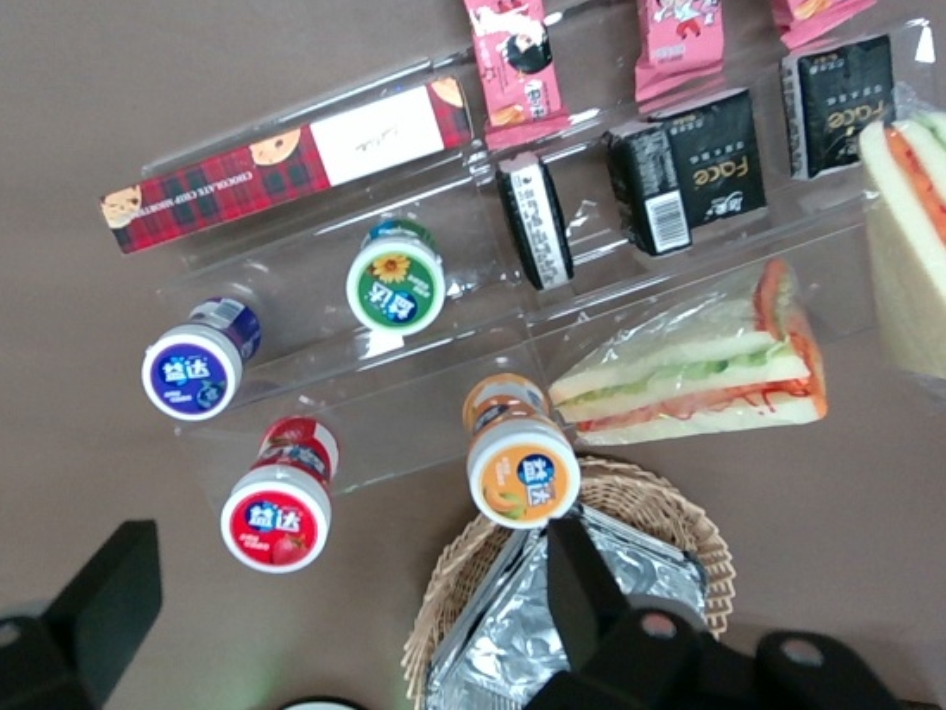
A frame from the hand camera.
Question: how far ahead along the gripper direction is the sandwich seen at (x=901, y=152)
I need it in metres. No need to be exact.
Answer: about 0.20 metres

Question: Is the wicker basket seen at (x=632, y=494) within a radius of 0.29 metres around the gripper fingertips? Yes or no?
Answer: no

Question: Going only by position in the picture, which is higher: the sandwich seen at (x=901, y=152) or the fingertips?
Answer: the sandwich seen at (x=901, y=152)

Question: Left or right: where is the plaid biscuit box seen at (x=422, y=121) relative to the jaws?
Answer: right

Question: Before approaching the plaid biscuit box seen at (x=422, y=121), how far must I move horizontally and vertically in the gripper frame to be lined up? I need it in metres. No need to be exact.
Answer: 0.02 metres right / 0.13 metres up

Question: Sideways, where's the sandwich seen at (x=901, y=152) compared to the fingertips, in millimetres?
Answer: 264 millimetres right

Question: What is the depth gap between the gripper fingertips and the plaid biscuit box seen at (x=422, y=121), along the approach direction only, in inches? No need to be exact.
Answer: about 10 inches

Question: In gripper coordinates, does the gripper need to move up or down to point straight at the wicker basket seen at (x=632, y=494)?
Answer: down

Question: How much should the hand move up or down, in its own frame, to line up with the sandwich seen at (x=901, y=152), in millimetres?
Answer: 102 millimetres up

